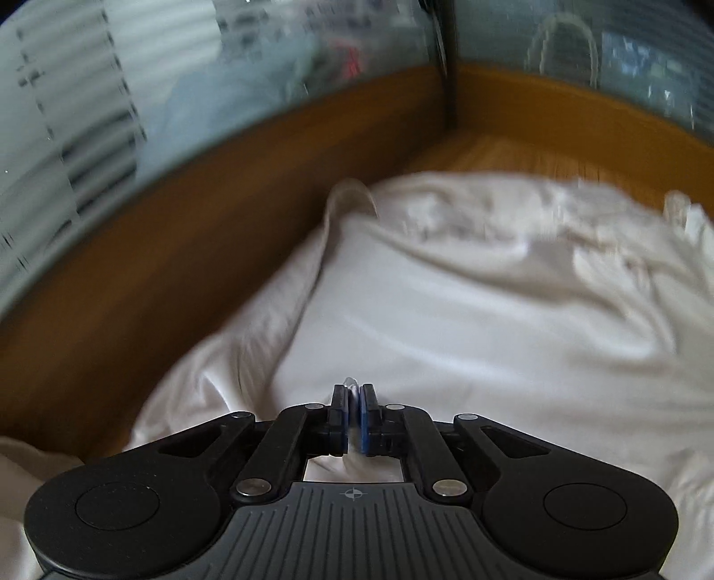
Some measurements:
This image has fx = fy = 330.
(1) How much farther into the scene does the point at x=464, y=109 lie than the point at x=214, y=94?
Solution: roughly 22.5 centimeters
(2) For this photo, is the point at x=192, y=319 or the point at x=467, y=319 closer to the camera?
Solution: the point at x=467, y=319
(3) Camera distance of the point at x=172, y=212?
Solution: roughly 20.1 centimeters
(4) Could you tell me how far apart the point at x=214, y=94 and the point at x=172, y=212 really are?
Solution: roughly 9.9 centimeters
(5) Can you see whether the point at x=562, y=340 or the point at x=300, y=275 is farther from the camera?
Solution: the point at x=300, y=275
